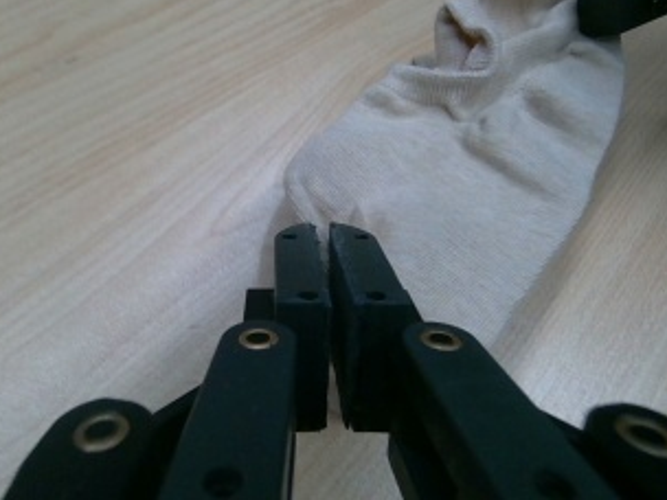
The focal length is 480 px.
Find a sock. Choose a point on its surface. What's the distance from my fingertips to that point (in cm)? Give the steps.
Where the fingertips would meet: at (315, 268), depth ≈ 11.4 cm
Sock: at (453, 165), depth ≈ 15.3 cm
Forward = object depth − fingertip depth = 15.3 − 11.4 = 3.9 cm
Right of the fingertips ≈ 4.8 cm
Down from the fingertips ≈ -3.0 cm
Straight-line distance = √(forward² + right² + down²) = √(3.9² + 4.8² + (-3.0)²) = 6.9 cm
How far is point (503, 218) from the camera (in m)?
0.14
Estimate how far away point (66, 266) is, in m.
0.15
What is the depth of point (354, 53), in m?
0.22
